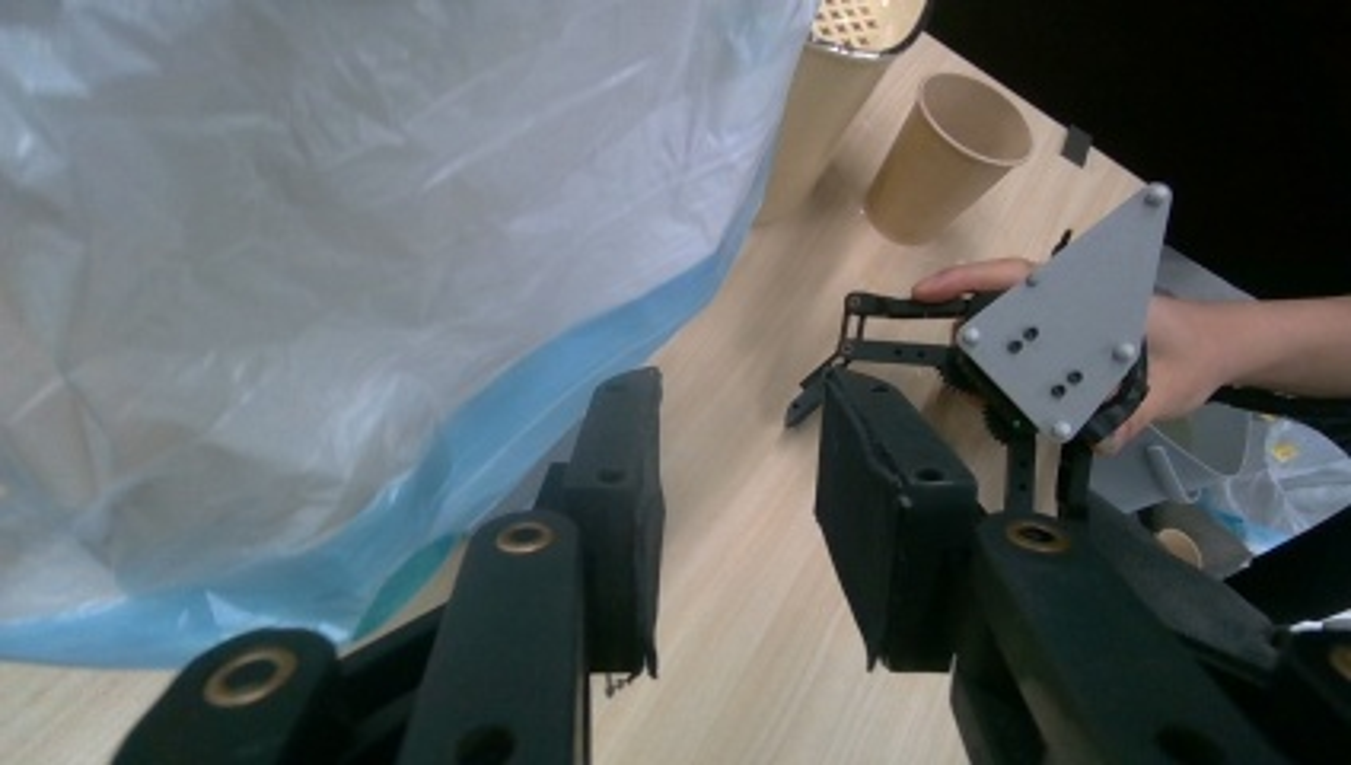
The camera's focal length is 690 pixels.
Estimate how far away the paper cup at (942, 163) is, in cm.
38.6
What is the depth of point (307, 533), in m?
0.115
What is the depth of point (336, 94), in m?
0.087
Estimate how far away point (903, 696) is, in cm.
30.2
